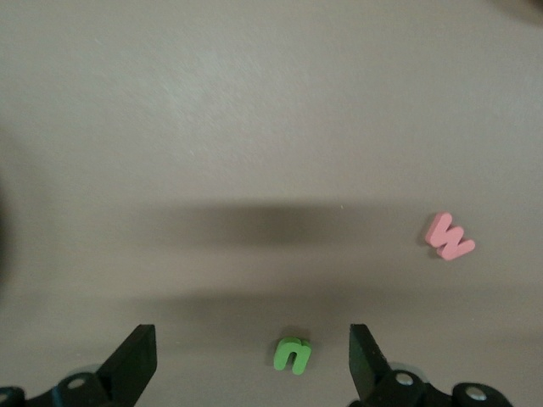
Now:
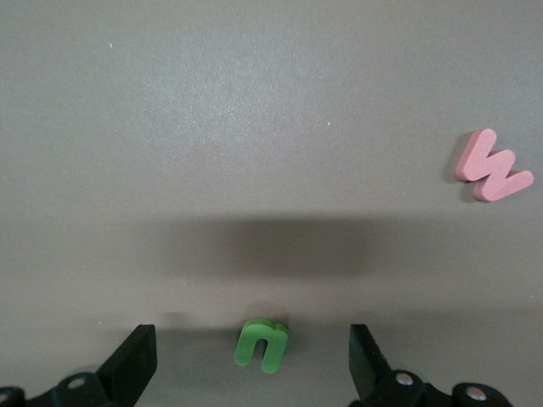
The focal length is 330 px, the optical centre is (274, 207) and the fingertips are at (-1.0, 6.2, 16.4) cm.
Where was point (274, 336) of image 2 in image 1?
[301, 349]
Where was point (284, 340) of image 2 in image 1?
[308, 352]
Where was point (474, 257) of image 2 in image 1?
[436, 294]
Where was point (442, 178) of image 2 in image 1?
[416, 242]
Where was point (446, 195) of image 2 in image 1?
[419, 254]
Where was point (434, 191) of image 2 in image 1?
[411, 250]
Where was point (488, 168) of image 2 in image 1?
[446, 239]
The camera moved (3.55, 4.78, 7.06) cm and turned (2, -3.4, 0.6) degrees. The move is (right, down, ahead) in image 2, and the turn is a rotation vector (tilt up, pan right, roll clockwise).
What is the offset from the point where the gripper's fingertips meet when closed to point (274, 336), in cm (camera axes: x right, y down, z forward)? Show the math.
Match in image 1: (301, 349)
Lens distortion: small
Without the rotation = (301, 349) rotated by (-2, 3.4, -0.6) degrees = (323, 363)
Shift in x = 323 − 274 = 49 px
Pixels from centre = 323 − 274 = 49 px
Depth = (focal length × move right − pixels from centre × move ahead) / shift = (330 × 3.55 − 49 × 7.06) / 49 = (1171.5 − 345.94) / 49 = 825.56 / 49 = 16.8 cm
Right of the camera = (x − centre x) × depth / focal length = (274 − 274) × 16.8 / 330 = 0.0 cm
Down from the camera = (y − centre y) × depth / focal length = (336 − 207) × 16.8 / 330 = 6.6 cm
Offset = (right, down, depth) − fingertips = (0.0, 6.6, 16.8) − (-1.0, 6.2, 16.4) = (1.0, 0.4, 0.4) cm
Between the fingers? yes
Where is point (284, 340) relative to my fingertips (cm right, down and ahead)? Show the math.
Match in image 1: (308, 352)
Lens distortion: small
Without the rotation = (308, 352) rotated by (-2, 3.4, -0.6) degrees = (330, 367)
Shift in x = 330 − 284 = 46 px
Pixels from centre = 330 − 274 = 56 px
Depth = (focal length × move right − pixels from centre × move ahead) / shift = (330 × 3.55 − 56 × 7.06) / 46 = (1171.5 − 395.36) / 46 = 776.14 / 46 = 16.9 cm
Right of the camera = (x − centre x) × depth / focal length = (284 − 274) × 16.9 / 330 = 0.5 cm
Down from the camera = (y − centre y) × depth / focal length = (340 − 207) × 16.9 / 330 = 6.8 cm
Offset = (right, down, depth) − fingertips = (0.5, 6.8, 16.9) − (-1.0, 6.2, 16.4) = (1.5, 0.6, 0.5) cm
Between the fingers? yes
